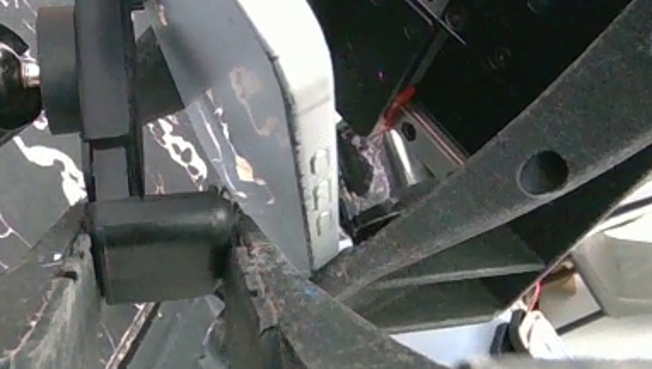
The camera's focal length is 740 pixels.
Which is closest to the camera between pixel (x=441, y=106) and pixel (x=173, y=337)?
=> Pixel (x=173, y=337).
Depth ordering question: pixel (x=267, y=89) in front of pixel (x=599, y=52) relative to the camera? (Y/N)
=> Y.
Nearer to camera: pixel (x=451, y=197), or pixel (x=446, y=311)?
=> Pixel (x=451, y=197).
